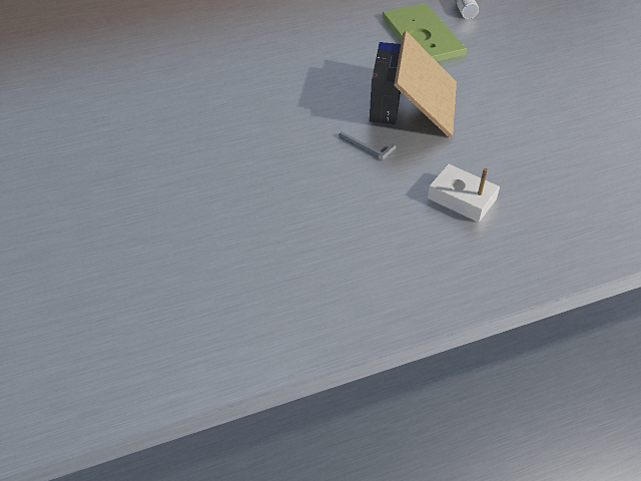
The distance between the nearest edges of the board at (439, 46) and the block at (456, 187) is 22.5 centimeters.
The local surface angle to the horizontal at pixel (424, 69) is 43°.
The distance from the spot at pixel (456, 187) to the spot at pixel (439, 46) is 28.6 centimeters.
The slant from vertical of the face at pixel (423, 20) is 90°.
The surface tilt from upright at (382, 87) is 0°.
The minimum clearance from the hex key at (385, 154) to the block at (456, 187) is 7.4 centimeters.
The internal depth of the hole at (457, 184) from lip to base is 0.9 centimeters.
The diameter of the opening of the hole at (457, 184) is 1.9 centimeters.
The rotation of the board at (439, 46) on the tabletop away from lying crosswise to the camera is 69°.
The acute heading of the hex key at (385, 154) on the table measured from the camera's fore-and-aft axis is 50°.
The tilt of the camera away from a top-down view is 41°.
